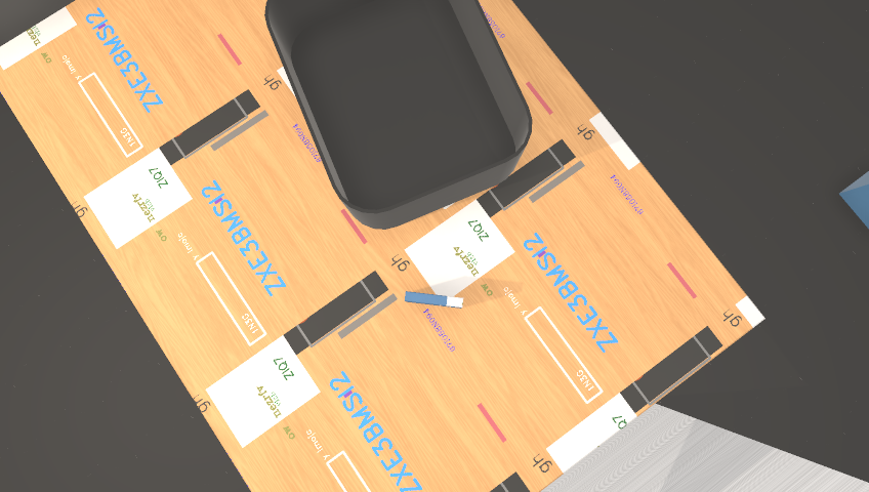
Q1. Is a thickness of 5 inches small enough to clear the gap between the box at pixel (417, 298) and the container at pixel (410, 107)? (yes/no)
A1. no

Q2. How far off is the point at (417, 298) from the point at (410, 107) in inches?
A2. 10

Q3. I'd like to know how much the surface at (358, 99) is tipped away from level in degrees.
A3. 0

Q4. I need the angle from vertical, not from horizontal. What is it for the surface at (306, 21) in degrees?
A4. 1

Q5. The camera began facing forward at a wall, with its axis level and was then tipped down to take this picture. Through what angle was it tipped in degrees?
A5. 82

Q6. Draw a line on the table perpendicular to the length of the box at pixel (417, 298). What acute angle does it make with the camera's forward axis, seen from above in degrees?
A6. 7

